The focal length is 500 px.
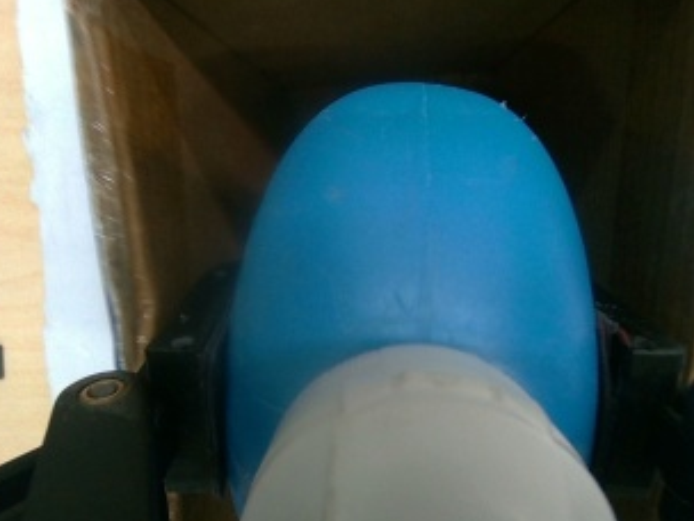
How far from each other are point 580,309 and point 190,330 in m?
0.061

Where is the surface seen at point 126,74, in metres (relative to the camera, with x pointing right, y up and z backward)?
(-0.038, 0.032, -0.083)

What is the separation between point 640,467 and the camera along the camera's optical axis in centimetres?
7.8

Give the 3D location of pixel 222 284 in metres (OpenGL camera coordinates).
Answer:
(-0.023, -0.005, -0.092)

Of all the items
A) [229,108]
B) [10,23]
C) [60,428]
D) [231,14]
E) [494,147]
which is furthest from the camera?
[10,23]

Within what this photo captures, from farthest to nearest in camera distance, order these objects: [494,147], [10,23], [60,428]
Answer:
[10,23]
[494,147]
[60,428]

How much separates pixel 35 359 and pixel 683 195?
0.325 m

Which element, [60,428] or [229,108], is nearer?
[60,428]

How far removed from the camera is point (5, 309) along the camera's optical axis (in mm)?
284

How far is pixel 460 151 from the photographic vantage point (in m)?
0.079

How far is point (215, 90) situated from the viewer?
5.14 inches

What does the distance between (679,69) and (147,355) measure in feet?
0.324

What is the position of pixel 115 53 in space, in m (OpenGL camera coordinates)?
(-0.038, 0.034, -0.080)

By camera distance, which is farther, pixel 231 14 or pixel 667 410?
pixel 231 14

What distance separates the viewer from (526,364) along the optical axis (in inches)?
2.84

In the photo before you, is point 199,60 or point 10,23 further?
point 10,23

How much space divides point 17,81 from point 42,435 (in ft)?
0.679

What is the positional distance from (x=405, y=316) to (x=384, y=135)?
3.0 cm

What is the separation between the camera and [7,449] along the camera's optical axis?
300mm

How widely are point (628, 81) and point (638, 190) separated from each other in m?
0.024

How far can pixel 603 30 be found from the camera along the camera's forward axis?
114 mm

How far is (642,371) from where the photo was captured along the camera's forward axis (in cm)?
7.2

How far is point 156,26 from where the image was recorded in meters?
0.095
